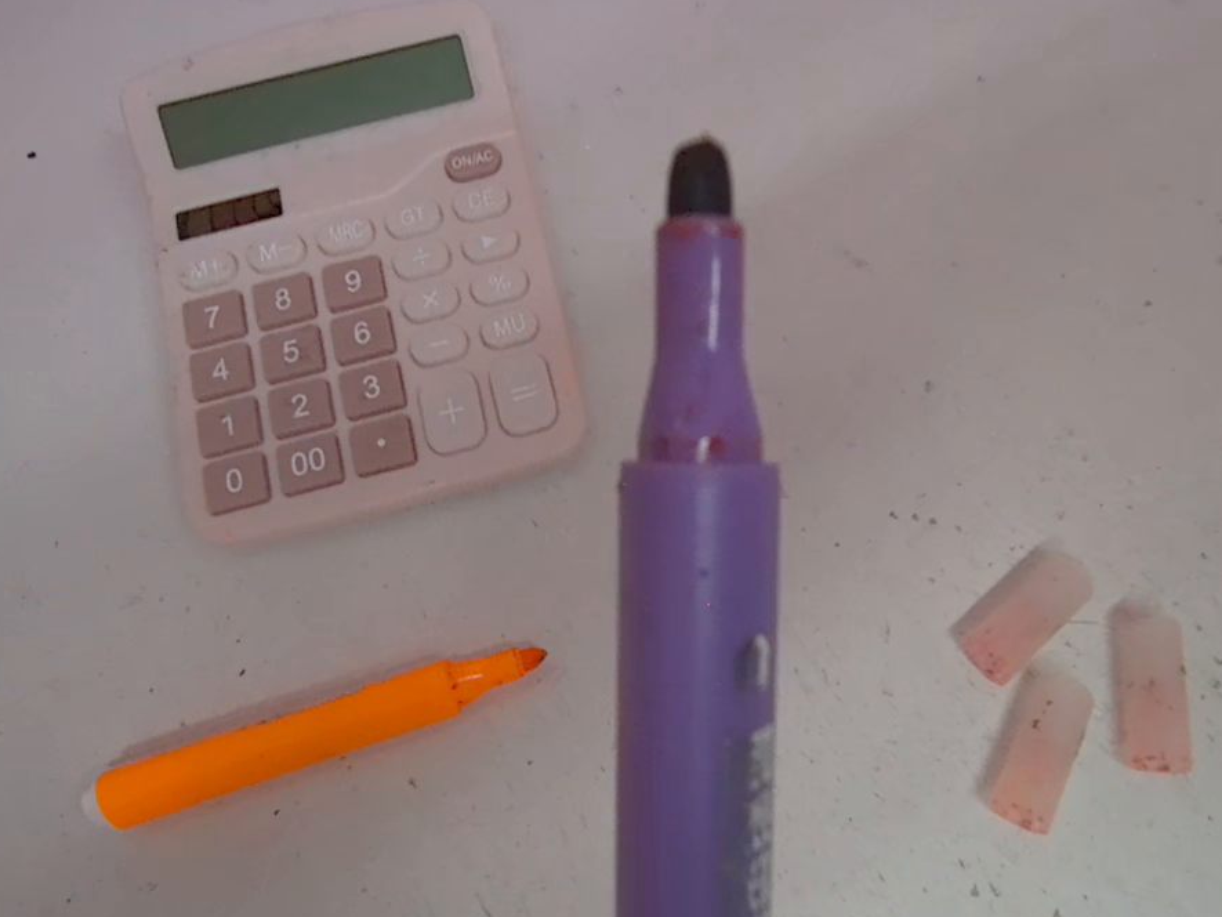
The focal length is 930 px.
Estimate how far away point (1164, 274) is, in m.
0.30
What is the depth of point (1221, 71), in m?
0.33
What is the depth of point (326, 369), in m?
0.28
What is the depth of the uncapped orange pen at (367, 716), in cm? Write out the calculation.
Physical span ≈ 12.0 cm
Edges: (97, 806), (545, 657)
Span in the image = √((545 − 97)² + (806 − 657)²) = 472 px
Depth = focal length × physical span ÷ span in the image = 930 × 12.0 ÷ 472 = 23.6 cm
